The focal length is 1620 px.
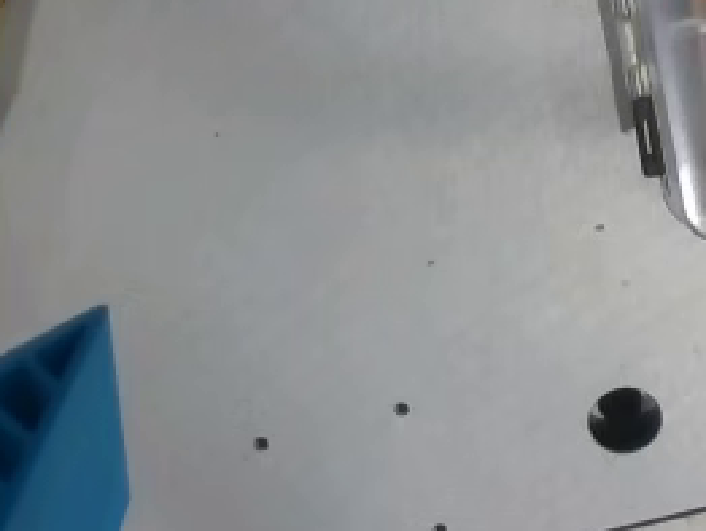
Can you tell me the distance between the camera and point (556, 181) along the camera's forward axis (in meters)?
0.378

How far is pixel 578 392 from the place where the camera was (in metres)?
0.400

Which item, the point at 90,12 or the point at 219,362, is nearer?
the point at 90,12

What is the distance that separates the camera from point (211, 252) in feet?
1.274

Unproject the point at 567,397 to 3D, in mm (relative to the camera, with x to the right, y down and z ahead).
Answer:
(53, 33, 401)

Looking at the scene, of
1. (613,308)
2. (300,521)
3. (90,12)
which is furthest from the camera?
(300,521)

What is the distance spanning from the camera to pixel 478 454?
40.8 centimetres

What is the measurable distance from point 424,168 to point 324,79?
31 millimetres

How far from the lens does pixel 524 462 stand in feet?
1.339

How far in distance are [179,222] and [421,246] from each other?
2.25 inches

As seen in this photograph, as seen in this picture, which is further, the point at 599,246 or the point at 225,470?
the point at 225,470

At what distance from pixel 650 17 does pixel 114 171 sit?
0.127 metres

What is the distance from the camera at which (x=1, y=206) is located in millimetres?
386

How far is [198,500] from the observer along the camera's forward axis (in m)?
0.415

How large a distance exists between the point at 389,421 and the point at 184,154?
0.084 metres

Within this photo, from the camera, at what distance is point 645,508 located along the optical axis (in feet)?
1.353

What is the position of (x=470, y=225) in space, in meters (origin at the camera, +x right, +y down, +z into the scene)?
(0.028, -0.010, 0.383)

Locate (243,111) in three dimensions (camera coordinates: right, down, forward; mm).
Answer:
(-25, -35, 374)

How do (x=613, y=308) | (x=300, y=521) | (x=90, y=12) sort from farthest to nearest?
(x=300, y=521) > (x=613, y=308) > (x=90, y=12)

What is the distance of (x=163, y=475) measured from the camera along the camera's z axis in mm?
413

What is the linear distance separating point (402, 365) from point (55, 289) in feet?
0.279

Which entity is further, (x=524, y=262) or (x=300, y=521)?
(x=300, y=521)

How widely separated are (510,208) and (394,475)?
3.06 inches
